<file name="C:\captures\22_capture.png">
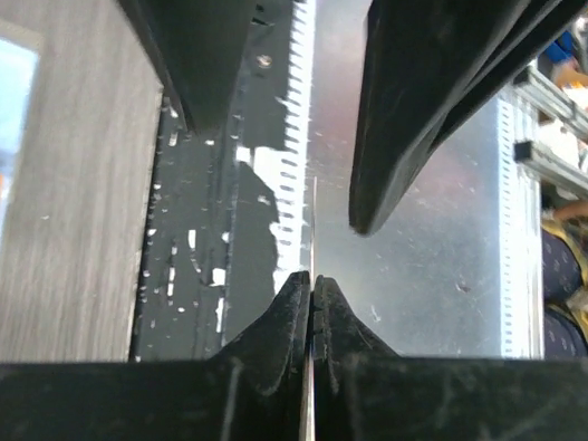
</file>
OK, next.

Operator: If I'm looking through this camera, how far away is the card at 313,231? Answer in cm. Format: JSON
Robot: {"answer_cm": 41.3}
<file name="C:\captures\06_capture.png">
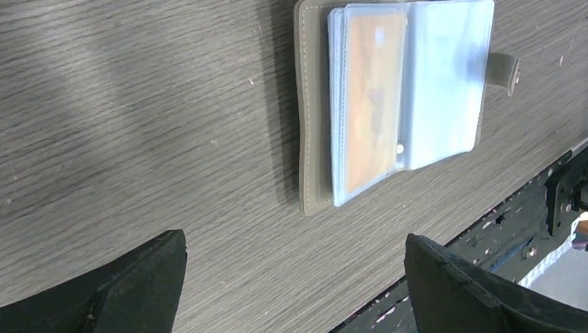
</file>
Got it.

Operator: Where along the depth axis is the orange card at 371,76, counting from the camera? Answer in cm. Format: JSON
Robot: {"answer_cm": 21.1}
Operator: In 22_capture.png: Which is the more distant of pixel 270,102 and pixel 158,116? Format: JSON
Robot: {"answer": "pixel 270,102"}
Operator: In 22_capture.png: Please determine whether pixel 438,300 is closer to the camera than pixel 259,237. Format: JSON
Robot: {"answer": false}
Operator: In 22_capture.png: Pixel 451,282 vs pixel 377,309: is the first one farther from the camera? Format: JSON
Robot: {"answer": true}
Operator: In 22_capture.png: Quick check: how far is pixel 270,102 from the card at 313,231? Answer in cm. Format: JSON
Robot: {"answer_cm": 11.3}
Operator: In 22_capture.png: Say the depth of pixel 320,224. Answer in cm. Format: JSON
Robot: {"answer_cm": 42.0}
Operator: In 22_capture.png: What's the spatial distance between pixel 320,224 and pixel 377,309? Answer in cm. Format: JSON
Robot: {"answer_cm": 10.5}
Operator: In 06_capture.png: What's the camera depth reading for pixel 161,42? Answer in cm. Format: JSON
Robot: {"answer_cm": 17.2}
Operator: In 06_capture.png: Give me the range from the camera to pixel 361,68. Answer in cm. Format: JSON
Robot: {"answer_cm": 20.4}
